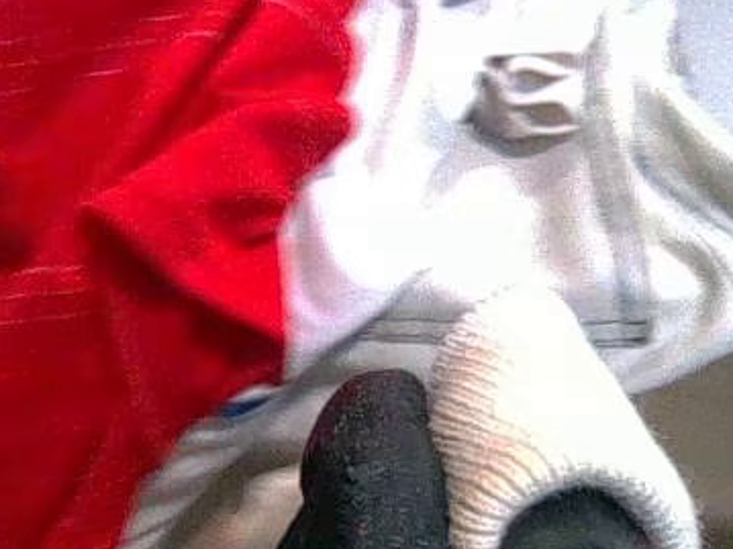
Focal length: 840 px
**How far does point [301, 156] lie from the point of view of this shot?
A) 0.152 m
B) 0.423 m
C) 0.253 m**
C)

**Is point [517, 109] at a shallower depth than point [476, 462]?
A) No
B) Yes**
A)

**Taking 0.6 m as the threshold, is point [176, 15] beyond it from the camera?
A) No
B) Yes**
A)

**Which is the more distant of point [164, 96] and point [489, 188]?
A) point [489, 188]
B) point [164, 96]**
A)

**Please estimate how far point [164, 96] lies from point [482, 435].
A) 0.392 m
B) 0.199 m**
B)

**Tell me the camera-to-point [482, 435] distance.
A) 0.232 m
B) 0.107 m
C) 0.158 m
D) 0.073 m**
D)

